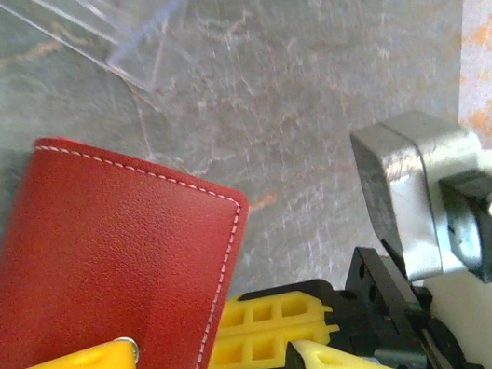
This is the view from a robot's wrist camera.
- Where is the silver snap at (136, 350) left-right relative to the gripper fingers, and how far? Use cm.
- 2.0 centimetres to the left
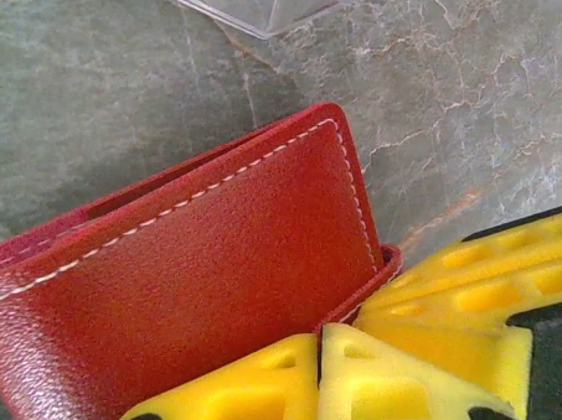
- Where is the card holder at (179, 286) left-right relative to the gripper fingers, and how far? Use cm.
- 2.4 centimetres to the left
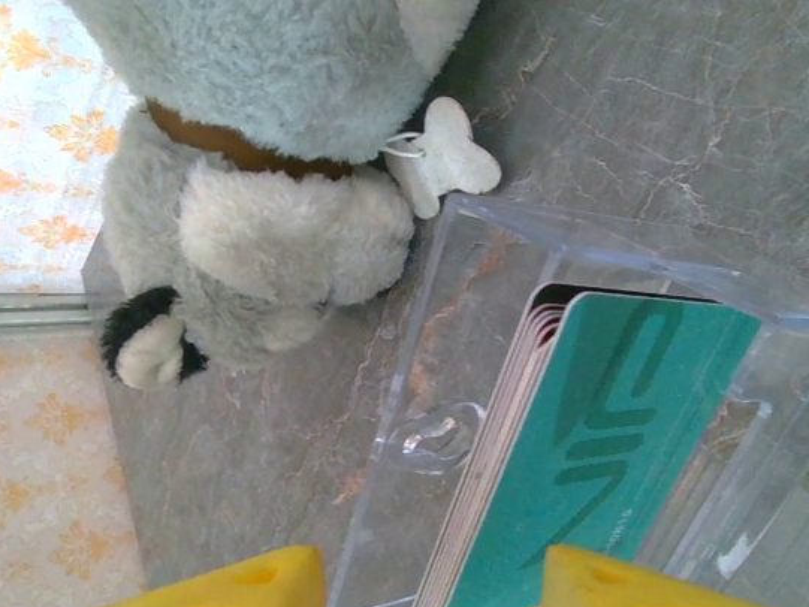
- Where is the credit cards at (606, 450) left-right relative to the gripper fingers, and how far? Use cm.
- 3.0 centimetres to the right
